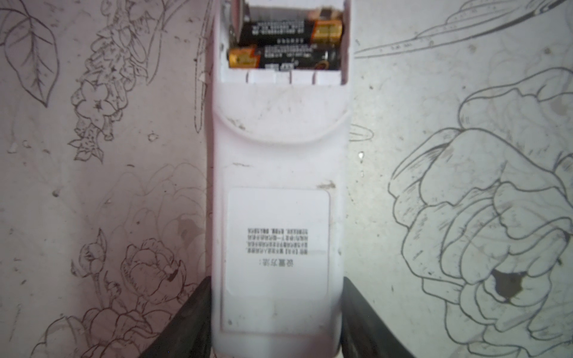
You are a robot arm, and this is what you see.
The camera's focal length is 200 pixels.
distance camera to the white remote control at (x=279, y=149) (cm) = 7.9
viewer distance to the spot at (x=98, y=61) (cm) = 9.8
the spot at (x=509, y=319) range from camera (cm) = 9.5
the spot at (x=67, y=340) / the white remote control at (x=279, y=149) distance (cm) = 13.8
camera range to the spot at (x=70, y=301) (cm) = 10.0
line length the spot at (x=355, y=134) to the spot at (x=509, y=319) (cm) = 10.9
